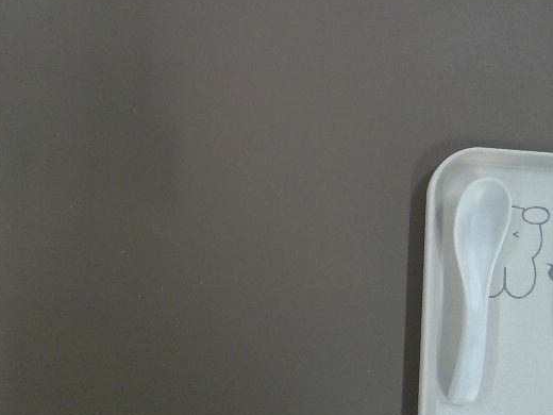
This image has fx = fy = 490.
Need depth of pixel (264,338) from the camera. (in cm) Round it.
About 33 centimeters.
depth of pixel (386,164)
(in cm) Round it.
It's 34 centimeters away.
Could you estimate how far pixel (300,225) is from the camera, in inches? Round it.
Estimated at 13 inches.
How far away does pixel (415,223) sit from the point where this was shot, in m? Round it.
It's roughly 0.34 meters from the lens.
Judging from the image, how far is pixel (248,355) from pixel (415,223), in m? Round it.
0.14 meters
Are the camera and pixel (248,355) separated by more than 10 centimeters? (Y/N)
Y
